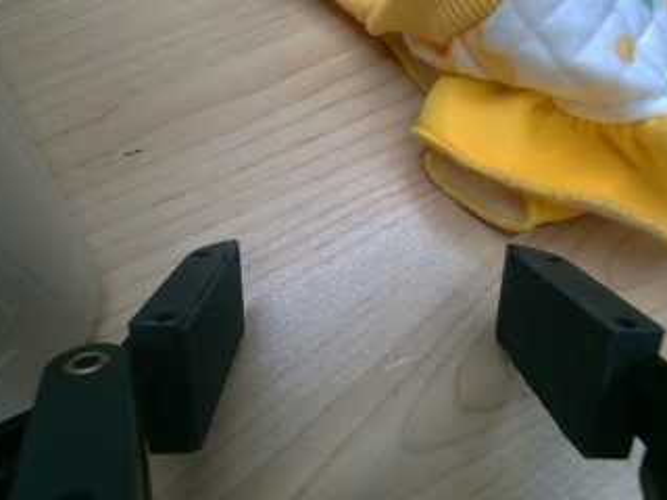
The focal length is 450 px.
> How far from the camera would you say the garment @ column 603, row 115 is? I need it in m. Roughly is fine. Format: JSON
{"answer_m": 0.11}
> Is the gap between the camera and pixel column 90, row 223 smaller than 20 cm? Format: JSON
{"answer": true}
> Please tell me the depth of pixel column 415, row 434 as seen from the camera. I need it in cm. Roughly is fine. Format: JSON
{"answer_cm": 10}
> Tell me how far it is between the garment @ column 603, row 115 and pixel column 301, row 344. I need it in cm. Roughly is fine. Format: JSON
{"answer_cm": 9}
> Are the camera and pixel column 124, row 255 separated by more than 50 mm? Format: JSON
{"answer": true}
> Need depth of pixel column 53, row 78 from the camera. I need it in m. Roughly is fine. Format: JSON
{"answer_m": 0.15}
